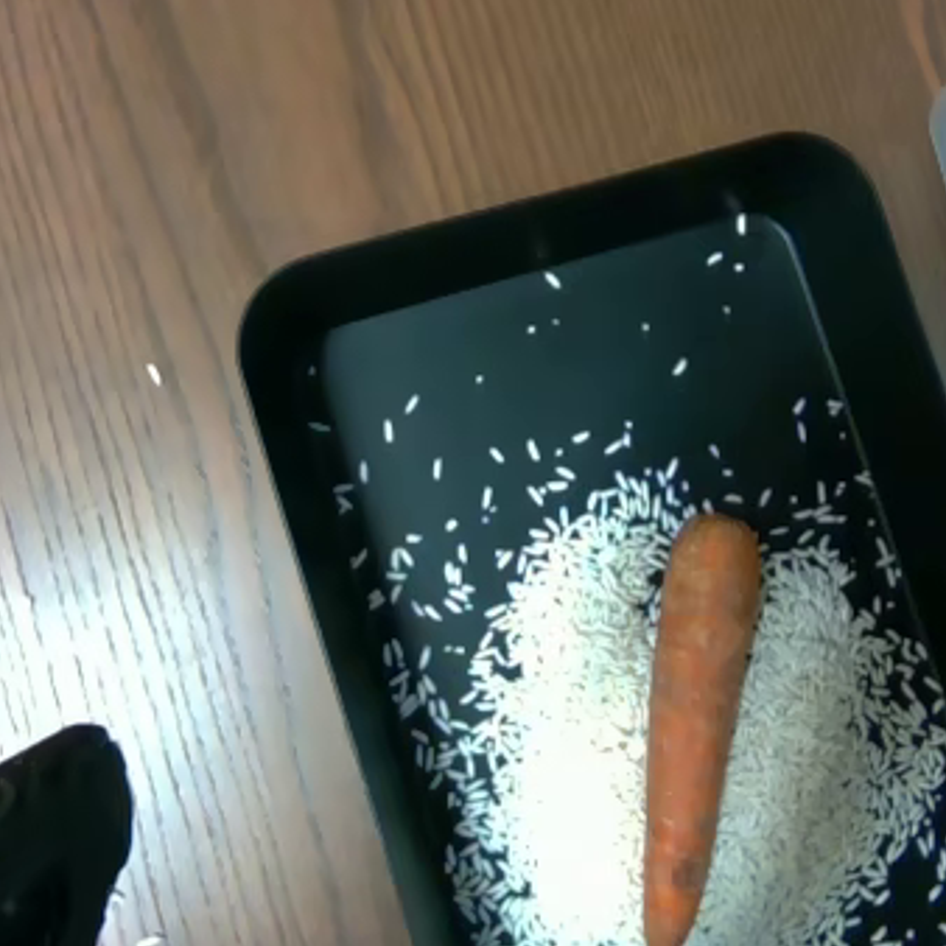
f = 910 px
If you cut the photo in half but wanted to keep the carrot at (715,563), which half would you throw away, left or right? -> left
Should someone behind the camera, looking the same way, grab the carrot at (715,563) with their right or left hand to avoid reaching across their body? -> right
